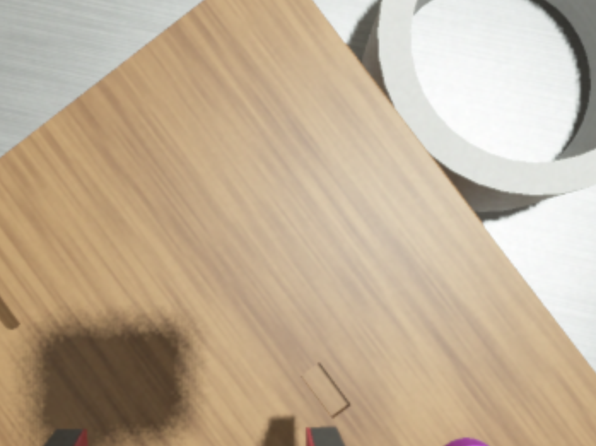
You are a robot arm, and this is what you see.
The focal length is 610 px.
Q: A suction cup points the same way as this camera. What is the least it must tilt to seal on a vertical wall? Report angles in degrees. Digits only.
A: 85
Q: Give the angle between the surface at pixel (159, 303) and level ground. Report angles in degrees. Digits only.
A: 0
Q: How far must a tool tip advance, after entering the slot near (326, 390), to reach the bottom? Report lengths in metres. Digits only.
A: 0.003
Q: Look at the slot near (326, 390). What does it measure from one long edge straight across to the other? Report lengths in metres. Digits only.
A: 0.006
